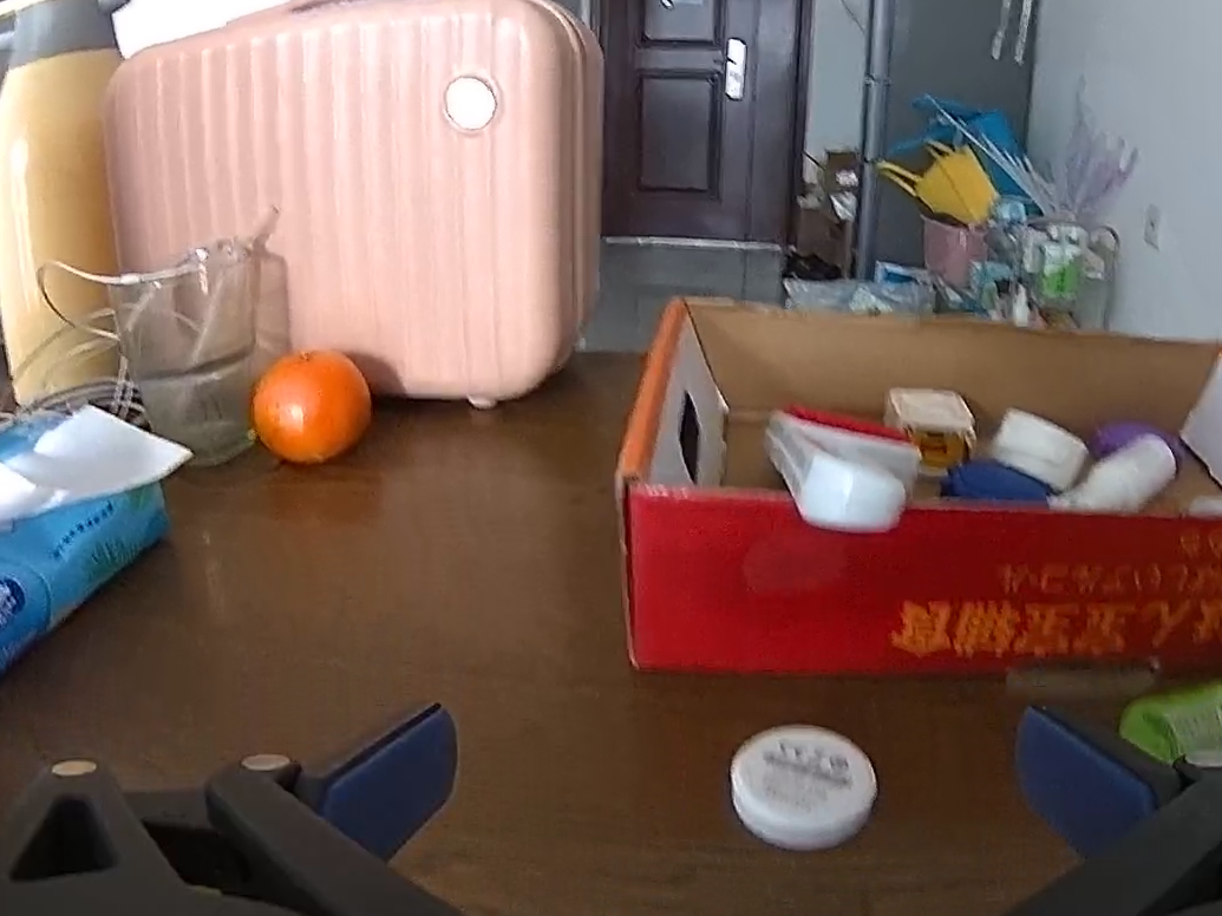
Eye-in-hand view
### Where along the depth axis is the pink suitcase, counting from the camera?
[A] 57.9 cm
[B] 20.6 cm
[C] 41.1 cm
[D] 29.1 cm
[C] 41.1 cm

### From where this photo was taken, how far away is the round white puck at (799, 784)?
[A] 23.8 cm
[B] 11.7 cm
[A] 23.8 cm

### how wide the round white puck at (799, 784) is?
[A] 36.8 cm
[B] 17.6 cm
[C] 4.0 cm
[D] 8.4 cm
[C] 4.0 cm

